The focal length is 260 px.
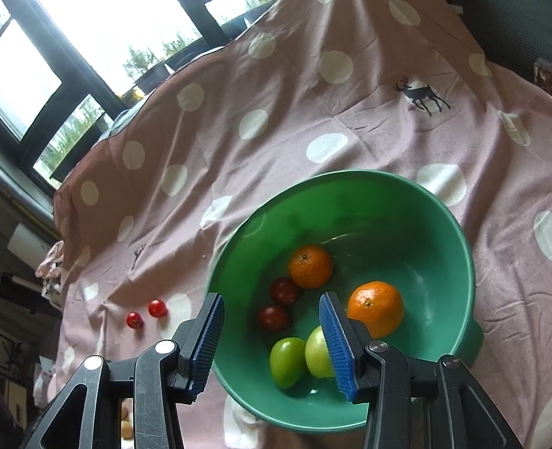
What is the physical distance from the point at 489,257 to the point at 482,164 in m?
0.118

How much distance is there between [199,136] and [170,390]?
51.5 cm

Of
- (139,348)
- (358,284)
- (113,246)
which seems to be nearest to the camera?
(358,284)

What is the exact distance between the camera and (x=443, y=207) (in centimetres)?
14.7

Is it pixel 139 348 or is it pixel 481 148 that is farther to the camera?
pixel 139 348

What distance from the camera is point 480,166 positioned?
8.70 inches

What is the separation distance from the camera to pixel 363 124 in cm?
36.7

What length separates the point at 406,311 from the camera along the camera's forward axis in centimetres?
18.3

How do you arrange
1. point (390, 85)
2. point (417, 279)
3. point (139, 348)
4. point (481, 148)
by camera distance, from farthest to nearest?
point (390, 85)
point (139, 348)
point (481, 148)
point (417, 279)

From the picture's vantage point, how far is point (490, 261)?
171 mm

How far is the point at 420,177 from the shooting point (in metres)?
0.261

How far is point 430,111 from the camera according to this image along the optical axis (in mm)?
319

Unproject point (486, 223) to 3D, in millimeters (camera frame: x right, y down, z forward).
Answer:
(213, -3, 194)

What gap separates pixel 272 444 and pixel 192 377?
0.142 metres

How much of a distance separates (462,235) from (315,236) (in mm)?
157

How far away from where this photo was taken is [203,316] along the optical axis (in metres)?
0.096

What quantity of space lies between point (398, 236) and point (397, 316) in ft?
0.258

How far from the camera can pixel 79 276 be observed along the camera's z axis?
21.40 inches

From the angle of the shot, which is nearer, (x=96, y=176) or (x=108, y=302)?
(x=108, y=302)

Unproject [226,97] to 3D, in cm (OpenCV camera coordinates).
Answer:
(-10.4, -27.2, 49.3)

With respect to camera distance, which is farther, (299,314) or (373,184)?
(299,314)

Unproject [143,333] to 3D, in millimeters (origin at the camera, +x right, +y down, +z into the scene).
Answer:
(-203, 165, 326)

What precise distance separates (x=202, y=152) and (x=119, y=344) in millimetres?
390
